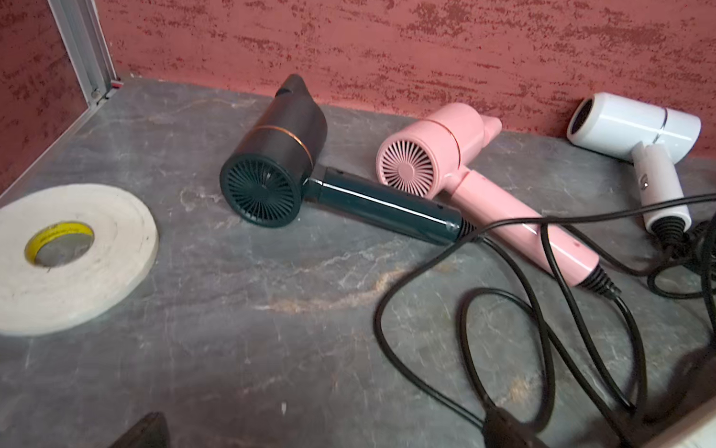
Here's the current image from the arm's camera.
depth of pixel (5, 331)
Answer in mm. Somewhere near 166 mm.
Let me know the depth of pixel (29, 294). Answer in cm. Somewhere near 17.9 cm.
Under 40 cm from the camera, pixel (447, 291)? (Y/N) Y.
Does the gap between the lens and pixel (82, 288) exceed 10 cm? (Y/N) Y.
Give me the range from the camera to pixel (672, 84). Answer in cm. Its depth is about 49.3 cm.
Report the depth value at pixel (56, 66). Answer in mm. It's roughly 357 mm from the lens.
